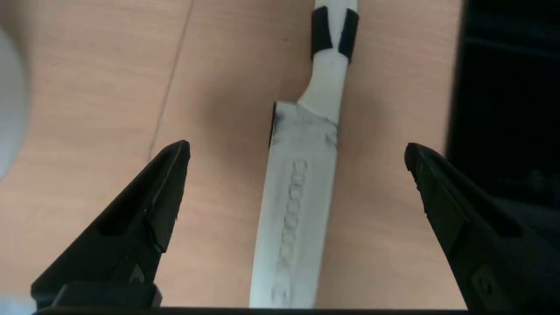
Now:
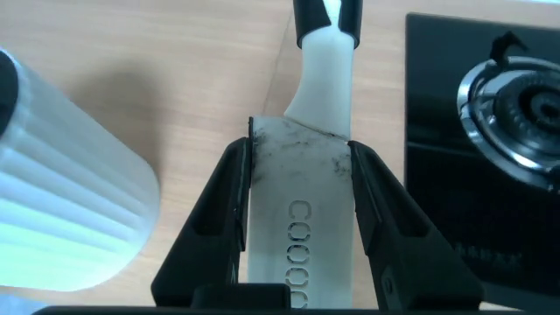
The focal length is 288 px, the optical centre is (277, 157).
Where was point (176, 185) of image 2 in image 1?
[51, 63]
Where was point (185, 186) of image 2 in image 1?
[68, 66]
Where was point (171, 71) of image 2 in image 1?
out of view
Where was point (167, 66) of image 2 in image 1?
out of view
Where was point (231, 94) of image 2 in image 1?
out of view
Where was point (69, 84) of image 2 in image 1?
out of view
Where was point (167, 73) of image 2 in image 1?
out of view
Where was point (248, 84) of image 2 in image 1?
out of view
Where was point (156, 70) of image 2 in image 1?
out of view
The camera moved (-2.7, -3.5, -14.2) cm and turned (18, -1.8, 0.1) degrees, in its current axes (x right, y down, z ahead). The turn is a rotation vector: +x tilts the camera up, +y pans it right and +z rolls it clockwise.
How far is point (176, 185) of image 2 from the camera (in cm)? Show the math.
Match in image 1: (51, 63)
Lens distortion: small
Without the rotation = (51, 63) rotated by (-18, 1.8, -0.1) degrees = (76, 158)
Shift in x = 76 − 176 = -100 px
Pixels from centre = 76 − 277 = -201 px
Depth = (focal length × move right − pixels from centre × move ahead) / shift = (288 × (-2.7) − (-201) × (-14.2)) / (-100) = (-777.6 − 2854.2) / (-100) = -3631.8 / (-100) = 36.3 cm
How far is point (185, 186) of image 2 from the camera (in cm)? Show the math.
Match in image 1: (68, 66)
Lens distortion: small
Without the rotation = (68, 66) rotated by (-18, 1.8, -0.1) degrees = (91, 161)
Shift in x = 91 − 185 = -94 px
Pixels from centre = 91 − 277 = -186 px
Depth = (focal length × move right − pixels from centre × move ahead) / shift = (288 × (-2.7) − (-186) × (-14.2)) / (-94) = (-777.6 − 2641.2) / (-94) = -3418.8 / (-94) = 36.4 cm
